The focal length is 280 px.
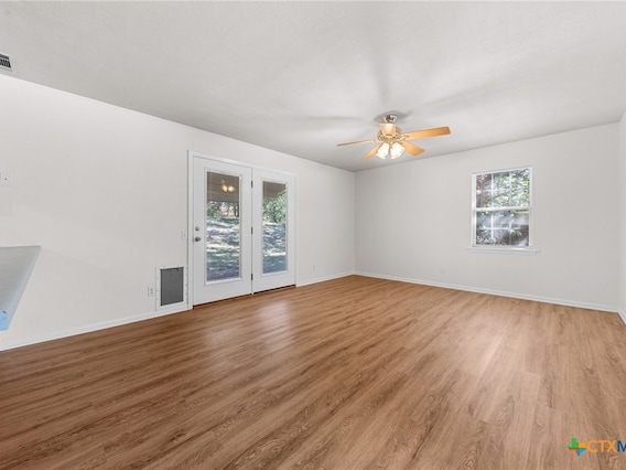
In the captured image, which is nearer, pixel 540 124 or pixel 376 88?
pixel 376 88

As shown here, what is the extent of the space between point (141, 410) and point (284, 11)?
105 inches

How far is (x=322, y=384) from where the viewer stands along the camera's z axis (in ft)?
6.58

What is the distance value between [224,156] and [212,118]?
74 cm

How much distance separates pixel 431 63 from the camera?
2.32m

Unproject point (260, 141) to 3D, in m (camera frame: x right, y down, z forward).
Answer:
(-0.84, -1.47, 4.38)

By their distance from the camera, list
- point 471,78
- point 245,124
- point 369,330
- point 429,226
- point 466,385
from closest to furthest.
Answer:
point 466,385 < point 471,78 < point 369,330 < point 245,124 < point 429,226

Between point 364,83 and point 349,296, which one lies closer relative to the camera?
point 364,83

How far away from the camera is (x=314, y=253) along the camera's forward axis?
18.7 ft

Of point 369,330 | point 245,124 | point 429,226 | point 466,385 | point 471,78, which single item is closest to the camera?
point 466,385

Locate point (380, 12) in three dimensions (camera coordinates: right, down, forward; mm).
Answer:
(432, -1425, 1790)

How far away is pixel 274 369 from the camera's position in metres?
2.21

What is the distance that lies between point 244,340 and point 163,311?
1418mm

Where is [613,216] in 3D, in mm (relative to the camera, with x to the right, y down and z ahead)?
(3937, -237, 3712)

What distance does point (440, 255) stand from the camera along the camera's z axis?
5285 millimetres

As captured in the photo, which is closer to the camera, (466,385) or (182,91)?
(466,385)

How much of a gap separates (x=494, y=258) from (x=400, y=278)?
1.76m

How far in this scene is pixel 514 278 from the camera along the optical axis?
450cm

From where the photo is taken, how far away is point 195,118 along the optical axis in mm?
3463

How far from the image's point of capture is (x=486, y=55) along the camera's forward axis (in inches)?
87.6

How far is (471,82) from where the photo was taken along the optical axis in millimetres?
2621

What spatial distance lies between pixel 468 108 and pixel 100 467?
166 inches

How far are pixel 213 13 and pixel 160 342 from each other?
2.79 meters
